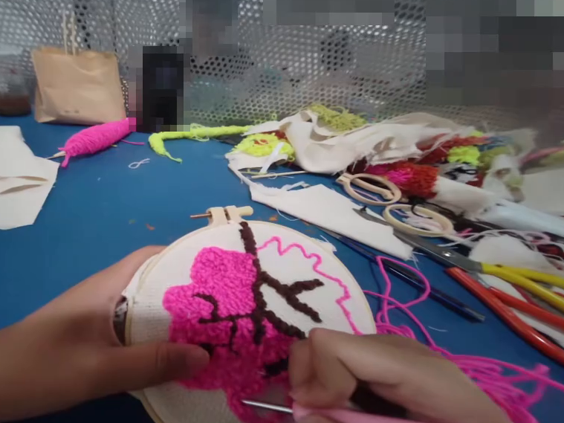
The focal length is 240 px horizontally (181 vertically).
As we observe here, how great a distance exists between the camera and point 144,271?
0.115 metres

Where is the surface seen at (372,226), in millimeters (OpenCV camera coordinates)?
(95, 23, 343)

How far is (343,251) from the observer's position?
297 mm

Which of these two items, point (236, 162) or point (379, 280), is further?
point (236, 162)

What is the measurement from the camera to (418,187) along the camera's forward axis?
0.416 m

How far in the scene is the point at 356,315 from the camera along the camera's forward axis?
189mm

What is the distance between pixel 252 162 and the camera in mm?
378

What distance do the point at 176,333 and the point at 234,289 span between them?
0.045 metres

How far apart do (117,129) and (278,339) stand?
0.378m

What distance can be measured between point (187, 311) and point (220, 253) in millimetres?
46

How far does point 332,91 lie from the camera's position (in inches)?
107.65

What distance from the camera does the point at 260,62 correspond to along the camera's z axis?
197.0cm

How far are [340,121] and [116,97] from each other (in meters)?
0.393

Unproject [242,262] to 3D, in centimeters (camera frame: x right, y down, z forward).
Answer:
(-2.4, 4.3, 15.4)

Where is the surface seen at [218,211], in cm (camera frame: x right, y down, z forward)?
(-4.2, 0.1, 16.1)

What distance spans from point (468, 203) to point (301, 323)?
13.47 inches

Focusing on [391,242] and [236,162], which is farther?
[236,162]

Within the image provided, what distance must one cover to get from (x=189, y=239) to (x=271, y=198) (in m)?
0.195

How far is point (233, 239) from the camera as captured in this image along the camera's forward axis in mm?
155

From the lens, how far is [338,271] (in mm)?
199
